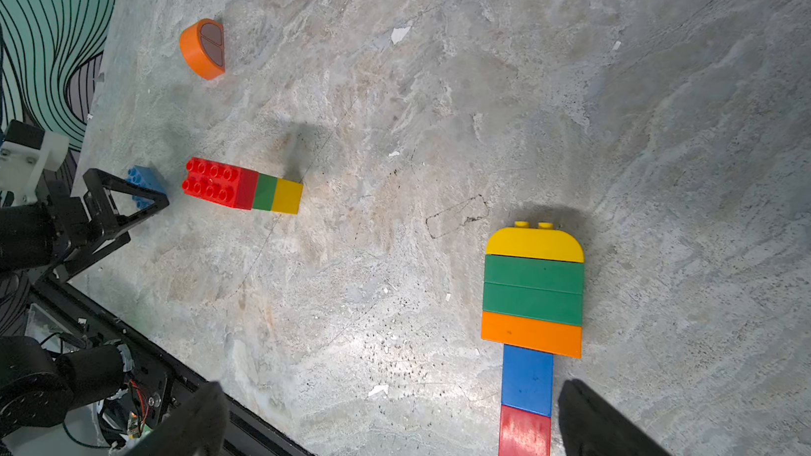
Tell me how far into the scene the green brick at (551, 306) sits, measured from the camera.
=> 22.8 centimeters
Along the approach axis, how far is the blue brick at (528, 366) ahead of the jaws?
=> 10.0 centimeters
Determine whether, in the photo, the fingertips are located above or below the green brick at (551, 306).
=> Below
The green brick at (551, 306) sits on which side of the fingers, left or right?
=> Right
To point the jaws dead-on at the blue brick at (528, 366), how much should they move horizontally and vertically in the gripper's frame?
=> Right 9.6 centimeters and down 10.4 centimeters
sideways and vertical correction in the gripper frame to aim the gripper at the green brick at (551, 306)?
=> Right 11.1 centimeters and down 6.8 centimeters
